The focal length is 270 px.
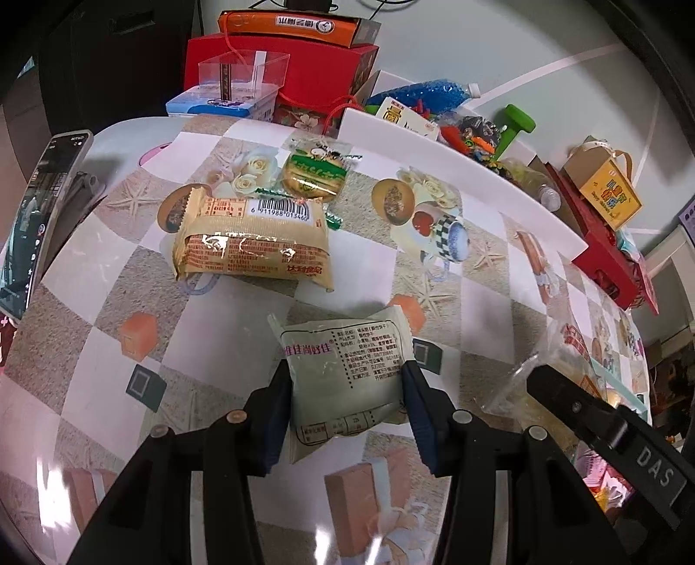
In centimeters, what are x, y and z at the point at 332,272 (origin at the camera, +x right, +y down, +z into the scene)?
(-0.9, -1.6, 16.5)

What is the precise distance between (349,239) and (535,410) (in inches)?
6.72

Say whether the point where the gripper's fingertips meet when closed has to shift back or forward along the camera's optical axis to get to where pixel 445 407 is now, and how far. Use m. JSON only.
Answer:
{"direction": "back", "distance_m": 0.050}

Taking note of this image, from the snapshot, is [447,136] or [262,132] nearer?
[262,132]

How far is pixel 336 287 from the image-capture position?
0.175 meters

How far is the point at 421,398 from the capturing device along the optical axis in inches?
3.43

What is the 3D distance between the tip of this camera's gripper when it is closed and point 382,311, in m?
0.036

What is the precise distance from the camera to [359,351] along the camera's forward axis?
0.382 feet

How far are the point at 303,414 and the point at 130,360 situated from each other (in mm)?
112

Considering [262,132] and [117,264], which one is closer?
[117,264]

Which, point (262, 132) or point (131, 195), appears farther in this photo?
point (262, 132)

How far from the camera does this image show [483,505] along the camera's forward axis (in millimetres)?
40

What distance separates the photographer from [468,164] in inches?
10.20

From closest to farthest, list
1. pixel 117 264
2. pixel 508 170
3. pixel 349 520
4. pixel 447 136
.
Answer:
pixel 349 520
pixel 117 264
pixel 447 136
pixel 508 170

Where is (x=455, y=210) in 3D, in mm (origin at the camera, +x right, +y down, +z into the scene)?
(108, -87, 238)

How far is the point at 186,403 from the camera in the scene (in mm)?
118

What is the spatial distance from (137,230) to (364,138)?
24.7cm

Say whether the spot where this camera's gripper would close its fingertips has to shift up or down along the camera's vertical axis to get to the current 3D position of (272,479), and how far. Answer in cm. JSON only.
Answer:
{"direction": "down", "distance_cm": 5.9}

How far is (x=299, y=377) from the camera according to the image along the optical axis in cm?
10.1

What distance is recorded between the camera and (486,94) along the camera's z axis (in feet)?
1.252

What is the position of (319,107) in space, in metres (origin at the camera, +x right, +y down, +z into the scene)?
(-0.040, -0.292, 0.329)

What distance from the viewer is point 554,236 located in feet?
0.966

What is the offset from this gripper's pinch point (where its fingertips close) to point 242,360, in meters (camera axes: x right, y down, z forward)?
(-0.057, -0.001, 0.007)

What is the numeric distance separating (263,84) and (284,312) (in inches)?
14.74

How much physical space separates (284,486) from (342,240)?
164 mm

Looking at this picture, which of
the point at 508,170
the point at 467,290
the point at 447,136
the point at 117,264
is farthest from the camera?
the point at 508,170

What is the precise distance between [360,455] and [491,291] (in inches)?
6.90
